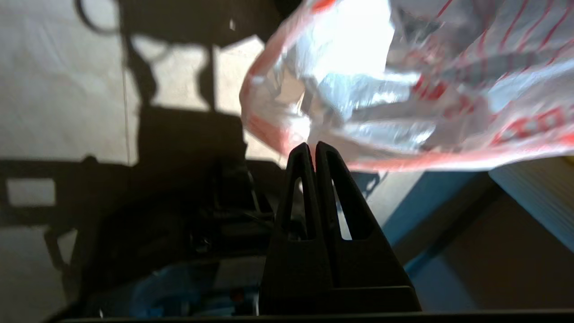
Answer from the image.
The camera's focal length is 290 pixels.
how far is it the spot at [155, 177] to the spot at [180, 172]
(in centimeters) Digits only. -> 5.1
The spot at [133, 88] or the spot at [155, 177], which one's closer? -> spot at [133, 88]
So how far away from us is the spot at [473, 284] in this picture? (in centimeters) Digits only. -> 107.6
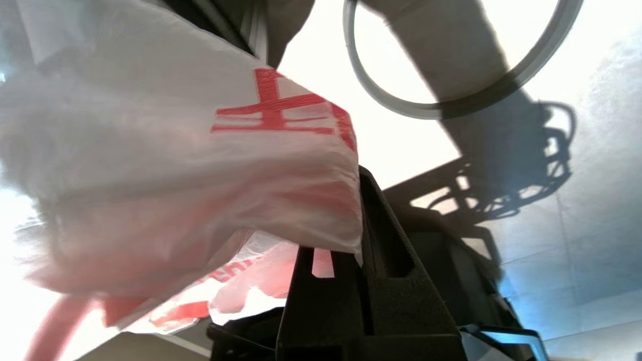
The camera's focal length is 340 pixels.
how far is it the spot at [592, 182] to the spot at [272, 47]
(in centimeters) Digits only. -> 50.4
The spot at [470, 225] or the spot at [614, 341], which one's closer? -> spot at [470, 225]
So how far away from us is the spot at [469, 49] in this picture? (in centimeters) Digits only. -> 40.3
